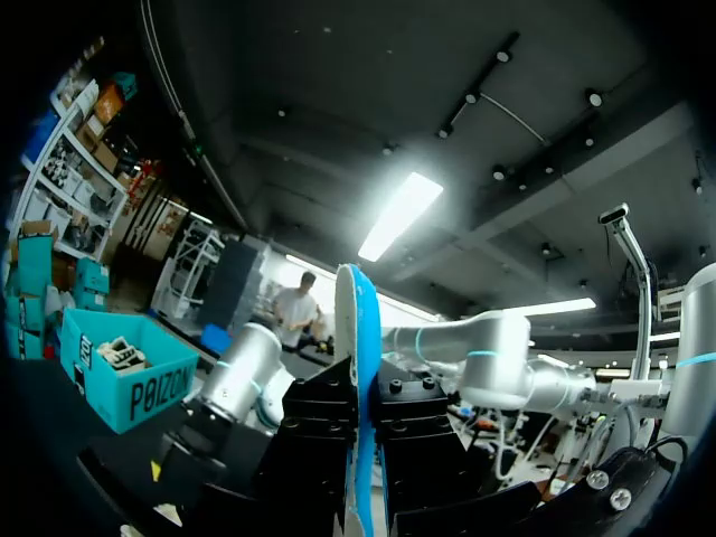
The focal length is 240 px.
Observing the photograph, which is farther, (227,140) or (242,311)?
(227,140)

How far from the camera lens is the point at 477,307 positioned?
5.729 meters

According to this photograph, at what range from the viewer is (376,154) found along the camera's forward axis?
8.462 ft

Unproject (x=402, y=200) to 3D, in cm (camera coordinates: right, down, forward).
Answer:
(34.1, -67.5, 205.6)

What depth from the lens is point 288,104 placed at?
7.029ft

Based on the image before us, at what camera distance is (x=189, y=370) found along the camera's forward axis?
0.545 meters

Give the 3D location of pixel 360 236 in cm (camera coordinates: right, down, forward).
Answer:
(-7.3, -76.6, 464.9)

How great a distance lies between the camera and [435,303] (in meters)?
5.646

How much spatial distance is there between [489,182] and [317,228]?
3.749m

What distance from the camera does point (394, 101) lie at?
179.4cm

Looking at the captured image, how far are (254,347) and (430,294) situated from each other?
18.371 feet

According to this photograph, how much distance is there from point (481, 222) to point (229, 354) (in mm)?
3014

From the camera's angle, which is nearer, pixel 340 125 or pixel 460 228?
pixel 340 125

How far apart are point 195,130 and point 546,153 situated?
4.420 m

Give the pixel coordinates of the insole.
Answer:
(358, 337)

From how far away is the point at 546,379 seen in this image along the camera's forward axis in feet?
1.116

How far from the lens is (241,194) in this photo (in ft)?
12.490

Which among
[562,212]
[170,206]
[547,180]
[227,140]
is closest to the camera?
[547,180]
